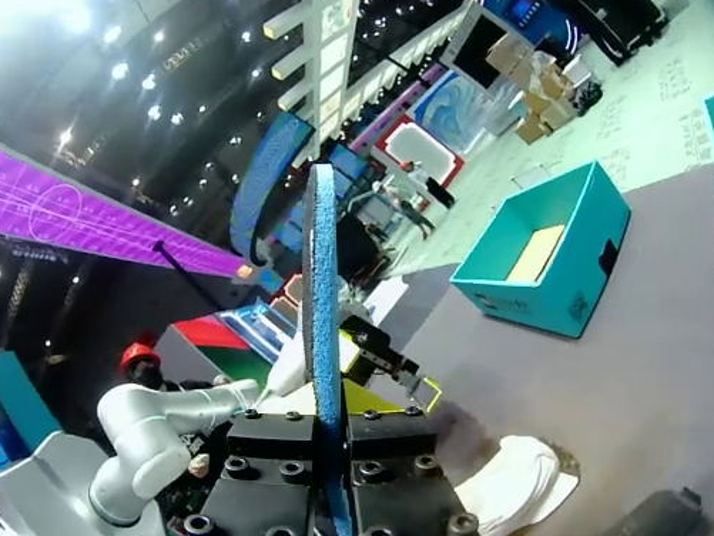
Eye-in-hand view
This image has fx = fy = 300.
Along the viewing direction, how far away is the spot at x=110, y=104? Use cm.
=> approximately 360.1cm
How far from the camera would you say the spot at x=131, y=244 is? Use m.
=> approximately 6.139m
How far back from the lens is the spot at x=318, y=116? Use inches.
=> approximately 319.3in
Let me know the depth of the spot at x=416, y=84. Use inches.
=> approximately 320.8in
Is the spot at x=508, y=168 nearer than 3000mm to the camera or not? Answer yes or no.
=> no
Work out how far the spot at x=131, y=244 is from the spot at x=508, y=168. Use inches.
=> approximately 331.8in
